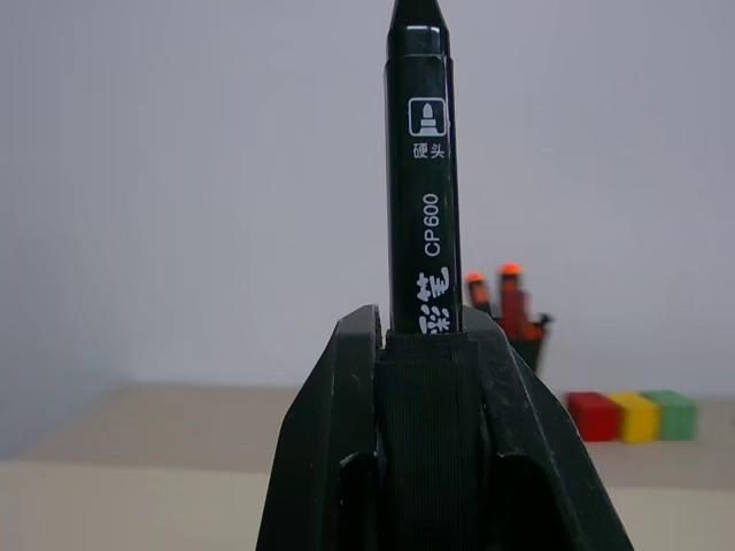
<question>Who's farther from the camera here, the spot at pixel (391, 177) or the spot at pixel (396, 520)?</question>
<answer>spot at pixel (391, 177)</answer>
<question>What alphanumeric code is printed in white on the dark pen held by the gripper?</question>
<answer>CP600</answer>
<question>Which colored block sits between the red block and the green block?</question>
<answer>The yellow block</answer>
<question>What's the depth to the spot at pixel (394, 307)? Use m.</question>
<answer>0.08</answer>
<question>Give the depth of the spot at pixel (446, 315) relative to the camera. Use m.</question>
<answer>0.08</answer>
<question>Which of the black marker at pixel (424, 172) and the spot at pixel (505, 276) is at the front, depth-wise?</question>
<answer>black marker at pixel (424, 172)</answer>
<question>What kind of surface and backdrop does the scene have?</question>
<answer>A plain light beige tabletop stands in front of a bare, pale wall.</answer>
